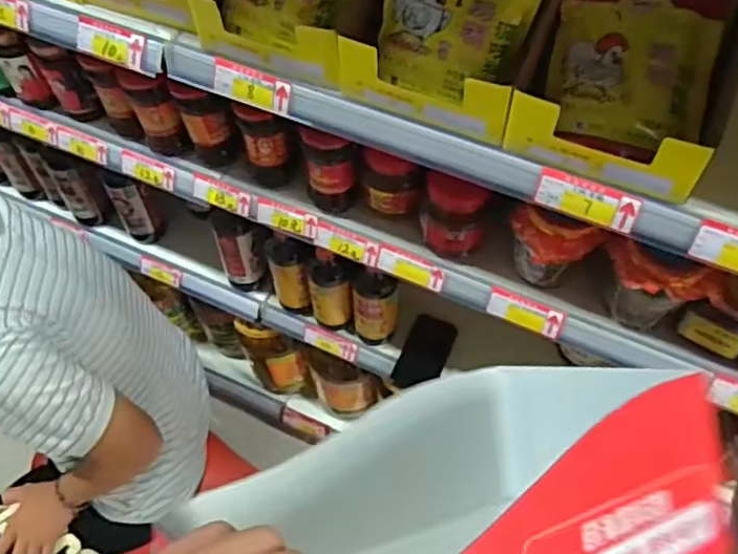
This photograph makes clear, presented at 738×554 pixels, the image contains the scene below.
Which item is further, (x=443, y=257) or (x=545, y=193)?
(x=443, y=257)

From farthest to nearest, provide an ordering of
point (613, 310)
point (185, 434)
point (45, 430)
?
point (185, 434)
point (45, 430)
point (613, 310)

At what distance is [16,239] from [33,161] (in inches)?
12.85

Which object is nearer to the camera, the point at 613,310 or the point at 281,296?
the point at 613,310

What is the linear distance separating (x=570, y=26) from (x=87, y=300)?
73.7 cm

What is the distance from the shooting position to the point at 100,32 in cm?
70.1

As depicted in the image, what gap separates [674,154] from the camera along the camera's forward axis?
513mm

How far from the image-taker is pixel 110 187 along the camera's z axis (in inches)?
44.91

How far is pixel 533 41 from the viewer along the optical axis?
22.35 inches

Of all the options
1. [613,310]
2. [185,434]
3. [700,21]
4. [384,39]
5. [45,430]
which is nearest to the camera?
[700,21]

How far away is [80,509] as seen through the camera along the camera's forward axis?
3.564 ft

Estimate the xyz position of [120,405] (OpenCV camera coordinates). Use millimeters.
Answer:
(-339, 175, 904)

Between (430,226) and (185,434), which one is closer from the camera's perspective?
(430,226)

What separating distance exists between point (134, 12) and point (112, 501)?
0.771m

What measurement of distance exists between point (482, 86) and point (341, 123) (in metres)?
0.166

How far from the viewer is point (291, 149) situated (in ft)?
2.633

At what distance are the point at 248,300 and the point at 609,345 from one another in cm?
67.4

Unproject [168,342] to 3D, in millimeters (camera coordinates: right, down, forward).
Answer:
(-346, 112, 1140)

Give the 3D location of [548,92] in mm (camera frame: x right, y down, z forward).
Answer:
(166, -171, 592)

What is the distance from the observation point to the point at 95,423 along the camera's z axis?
0.871 meters

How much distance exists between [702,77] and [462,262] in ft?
1.137

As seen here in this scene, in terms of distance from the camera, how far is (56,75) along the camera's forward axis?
89.3cm

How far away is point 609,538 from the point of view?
0.297m
